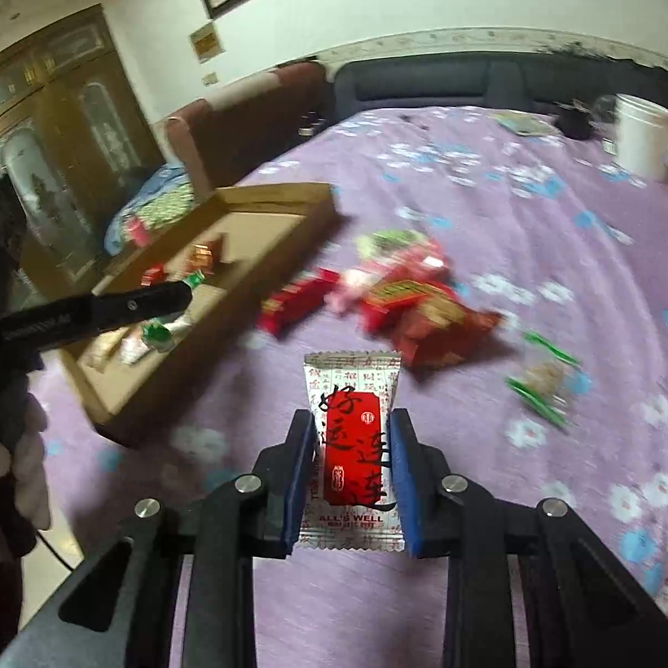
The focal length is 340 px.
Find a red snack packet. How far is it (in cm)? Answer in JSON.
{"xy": [300, 297], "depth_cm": 25.0}
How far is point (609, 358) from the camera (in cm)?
16.6
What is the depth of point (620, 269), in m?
0.19
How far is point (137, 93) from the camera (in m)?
2.15
